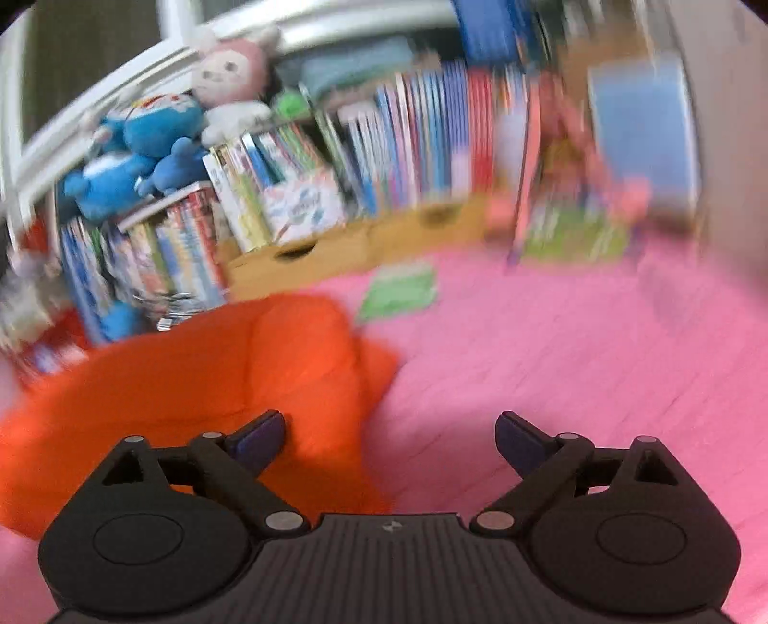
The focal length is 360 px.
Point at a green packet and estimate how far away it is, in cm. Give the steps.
Position in the image: (399, 291)
Edge pixels: (363, 299), (436, 285)
Apparent span = √((436 - 363)² + (299 - 285)²) = 74 px
Real span ≈ 9.6 cm
Depth = focal length × real span / apparent span = 360 × 9.6 / 74 = 46.7 cm
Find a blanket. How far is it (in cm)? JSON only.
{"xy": [552, 346], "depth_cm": 26.8}
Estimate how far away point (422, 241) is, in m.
0.553
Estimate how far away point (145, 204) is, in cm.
52.2
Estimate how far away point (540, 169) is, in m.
0.369
